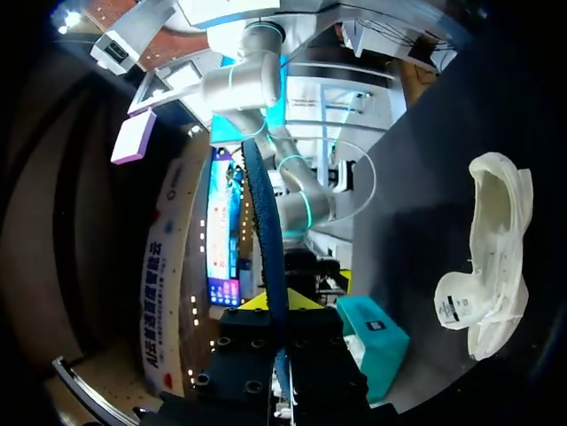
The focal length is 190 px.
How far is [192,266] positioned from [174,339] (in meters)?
2.401

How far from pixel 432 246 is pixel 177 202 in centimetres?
545.9

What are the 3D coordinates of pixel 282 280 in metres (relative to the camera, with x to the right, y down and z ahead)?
(0.000, 0.027, 0.077)

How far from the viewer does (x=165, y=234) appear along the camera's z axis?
175.52 inches

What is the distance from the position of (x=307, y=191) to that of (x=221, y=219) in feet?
19.506

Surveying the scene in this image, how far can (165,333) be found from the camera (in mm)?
3768

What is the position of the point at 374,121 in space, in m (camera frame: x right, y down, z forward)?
(1.266, -1.320, 2.108)

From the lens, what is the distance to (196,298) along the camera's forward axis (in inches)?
207.17

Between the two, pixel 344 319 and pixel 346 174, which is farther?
pixel 346 174

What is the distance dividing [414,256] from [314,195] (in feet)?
1.066

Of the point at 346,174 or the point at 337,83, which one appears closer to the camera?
the point at 337,83

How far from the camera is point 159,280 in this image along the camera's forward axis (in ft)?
13.583

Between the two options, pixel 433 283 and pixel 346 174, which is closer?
pixel 433 283

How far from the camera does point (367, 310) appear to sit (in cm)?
55.7

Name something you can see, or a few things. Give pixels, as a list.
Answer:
- insole (267, 257)
- shoe (492, 257)

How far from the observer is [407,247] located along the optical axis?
443mm

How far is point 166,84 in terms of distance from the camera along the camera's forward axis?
2.147 m

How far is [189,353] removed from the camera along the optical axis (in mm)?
4359
